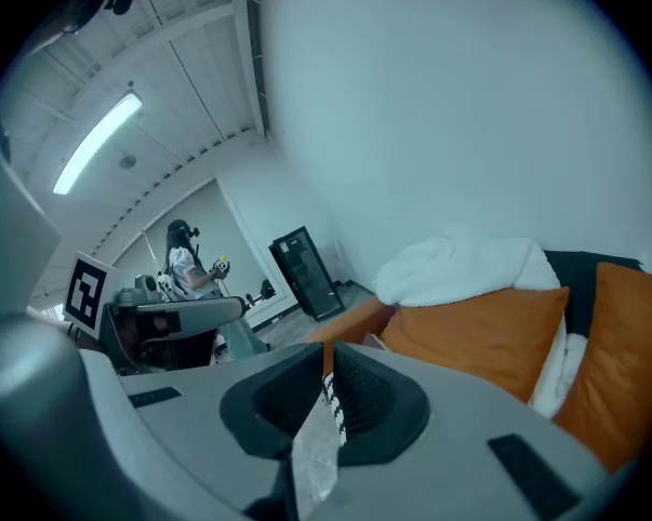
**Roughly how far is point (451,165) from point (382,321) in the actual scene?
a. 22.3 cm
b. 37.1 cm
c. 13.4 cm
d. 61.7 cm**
d

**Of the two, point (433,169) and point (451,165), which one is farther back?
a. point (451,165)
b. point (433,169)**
b

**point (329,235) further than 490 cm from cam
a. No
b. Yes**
a

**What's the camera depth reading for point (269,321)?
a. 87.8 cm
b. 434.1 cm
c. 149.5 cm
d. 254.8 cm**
d

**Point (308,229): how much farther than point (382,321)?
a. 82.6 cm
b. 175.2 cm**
b

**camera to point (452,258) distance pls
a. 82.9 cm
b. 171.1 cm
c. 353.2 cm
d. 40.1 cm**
d

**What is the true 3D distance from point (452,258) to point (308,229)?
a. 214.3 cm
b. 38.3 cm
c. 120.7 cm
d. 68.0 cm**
a

